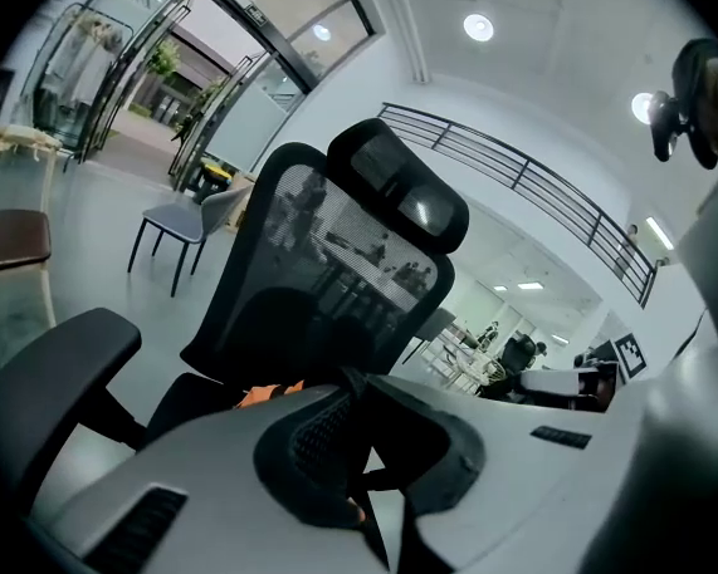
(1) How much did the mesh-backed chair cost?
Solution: Can't tell from the photo.
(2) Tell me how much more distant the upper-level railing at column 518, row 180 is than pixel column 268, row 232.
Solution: around 1.9 m
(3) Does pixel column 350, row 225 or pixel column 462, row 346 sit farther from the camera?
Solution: pixel column 462, row 346
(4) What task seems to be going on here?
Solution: No clear task is under way; the gripper is just near a desk-style chair in an open indoor space.
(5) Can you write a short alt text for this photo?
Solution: A tilted wide-angle view of a black mesh office chair in a bright indoor space with open doors and an upper level.
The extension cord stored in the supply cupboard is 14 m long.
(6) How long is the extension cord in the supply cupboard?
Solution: 14 m
